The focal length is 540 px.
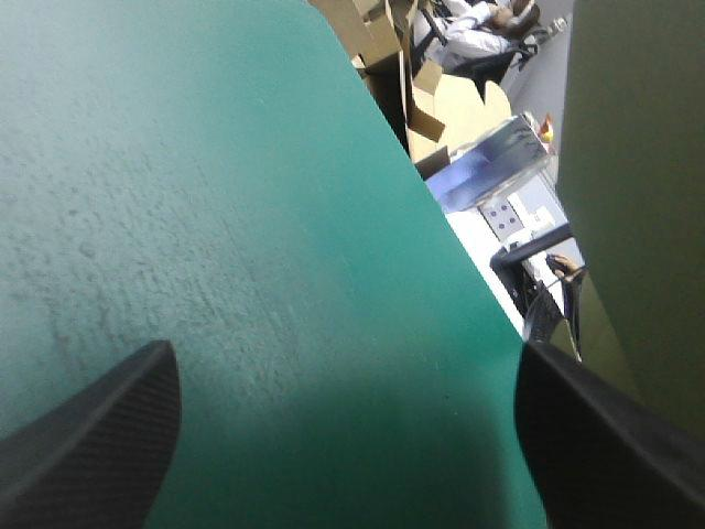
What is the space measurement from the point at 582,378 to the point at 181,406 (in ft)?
0.267

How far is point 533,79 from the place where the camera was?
2.837 m

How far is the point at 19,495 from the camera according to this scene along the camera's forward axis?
6.4 cm

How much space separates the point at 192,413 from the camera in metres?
0.123

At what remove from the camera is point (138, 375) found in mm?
98

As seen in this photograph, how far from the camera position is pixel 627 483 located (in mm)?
78

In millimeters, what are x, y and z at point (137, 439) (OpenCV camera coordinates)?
(-37, 36, 98)

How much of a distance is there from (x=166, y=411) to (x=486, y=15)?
281.1 centimetres

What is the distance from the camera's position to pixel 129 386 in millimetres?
95

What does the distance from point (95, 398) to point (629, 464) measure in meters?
0.082

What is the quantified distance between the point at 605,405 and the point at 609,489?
0.041 ft

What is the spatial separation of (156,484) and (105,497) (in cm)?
2.2

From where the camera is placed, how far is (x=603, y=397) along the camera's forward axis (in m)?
0.091

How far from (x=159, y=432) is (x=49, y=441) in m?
0.031

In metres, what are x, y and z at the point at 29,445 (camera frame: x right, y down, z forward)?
(-0.044, 0.029, 0.076)

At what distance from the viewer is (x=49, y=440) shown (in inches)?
3.06

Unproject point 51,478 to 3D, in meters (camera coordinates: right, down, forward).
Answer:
(-0.038, 0.031, 0.071)

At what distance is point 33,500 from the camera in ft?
0.218
